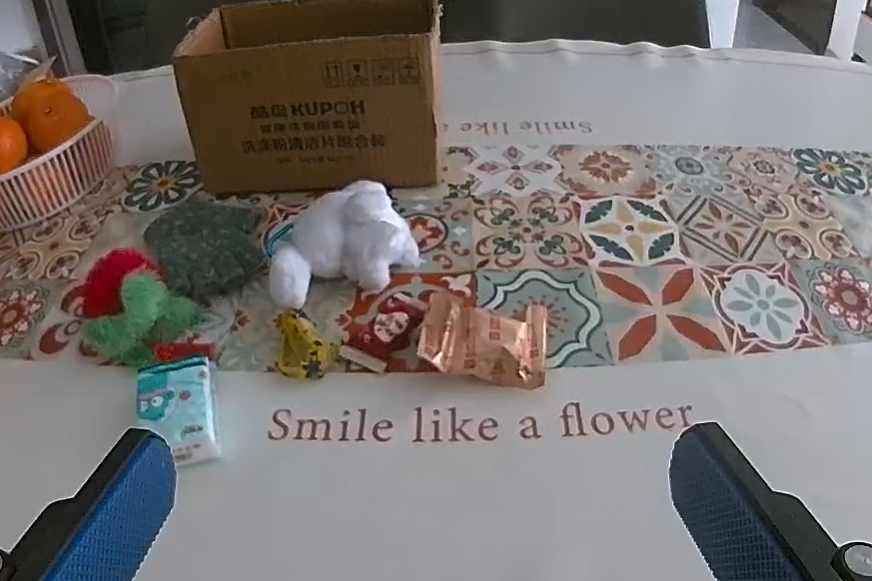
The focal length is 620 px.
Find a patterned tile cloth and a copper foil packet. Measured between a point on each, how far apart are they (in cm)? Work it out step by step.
Patterned tile cloth: pixel (648, 250), depth: about 49.5 cm
Copper foil packet: pixel (481, 344), depth: about 39.3 cm
Difference in the image plane: about 16.5 cm
Depth difference = 49.5 - 39.3 = 10.2 cm
Total distance = sqrt(difference in the image plane^2 + depth difference^2) = sqrt(16.5^2 + 10.2^2) = 19.4 cm
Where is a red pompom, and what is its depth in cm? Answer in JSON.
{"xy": [99, 294], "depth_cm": 41.2}
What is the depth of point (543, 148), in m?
0.62
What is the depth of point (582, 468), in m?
0.35
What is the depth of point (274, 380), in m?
0.41
